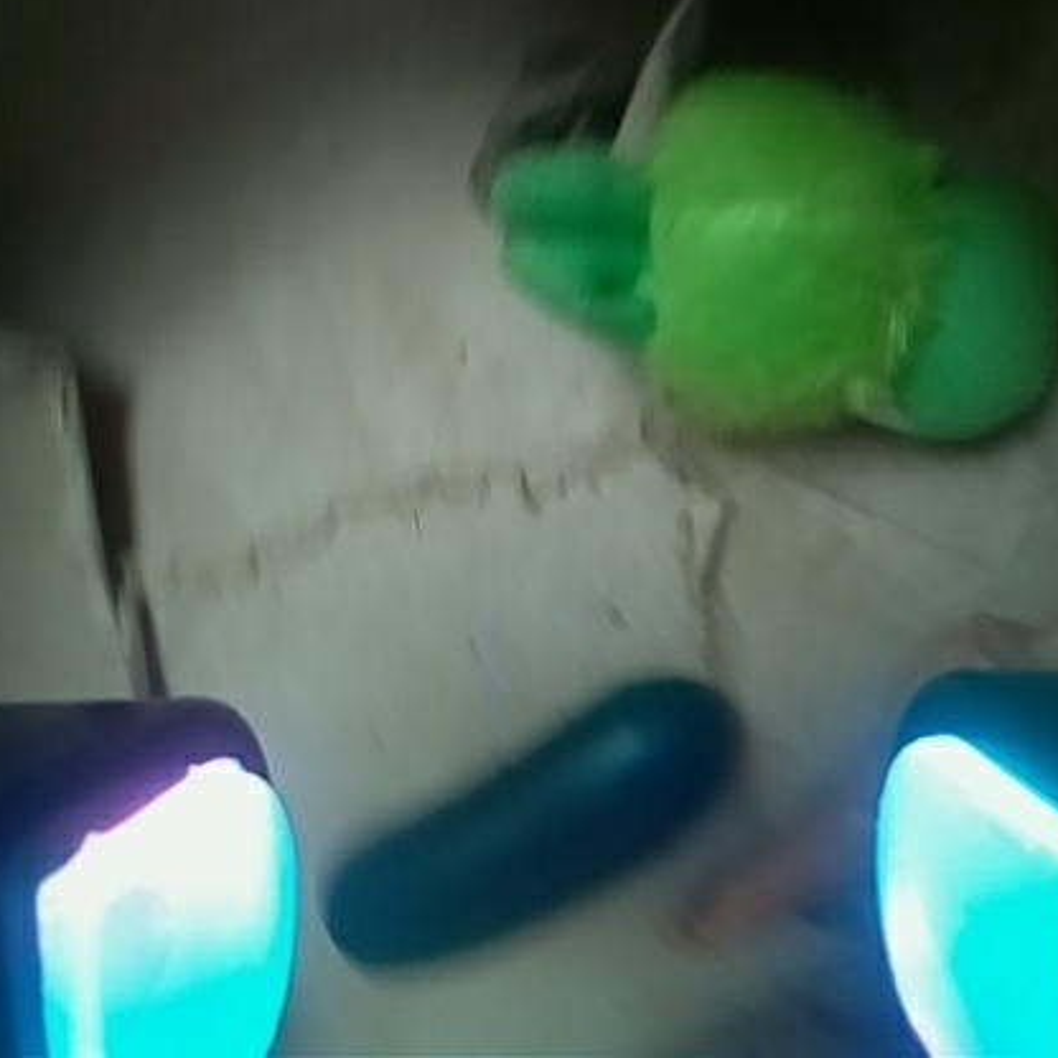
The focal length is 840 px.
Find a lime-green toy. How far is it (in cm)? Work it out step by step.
Pixel: (792, 263)
Opposite edges: (770, 430), (783, 76)
Size in pixels = sqrt((783 - 770)**2 + (430 - 76)**2) = 354 px
Real size ~ 4.3 cm
Distance from the camera = focal length * real size / size in pixels = 840 * 4.3 / 354 = 10.2 cm
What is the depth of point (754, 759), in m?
0.133
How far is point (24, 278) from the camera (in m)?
0.164
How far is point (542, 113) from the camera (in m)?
0.112
